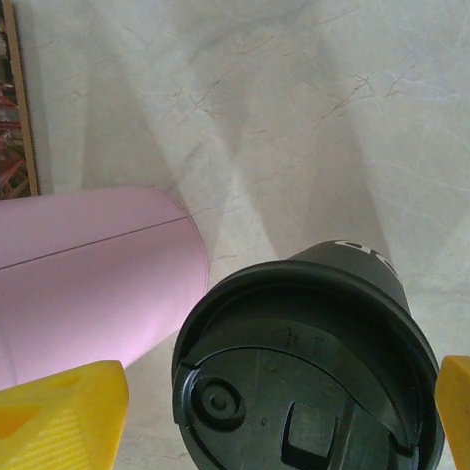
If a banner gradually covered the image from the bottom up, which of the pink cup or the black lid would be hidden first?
The black lid.
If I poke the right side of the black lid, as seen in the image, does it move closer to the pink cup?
Yes.
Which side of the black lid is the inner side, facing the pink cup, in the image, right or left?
Left.
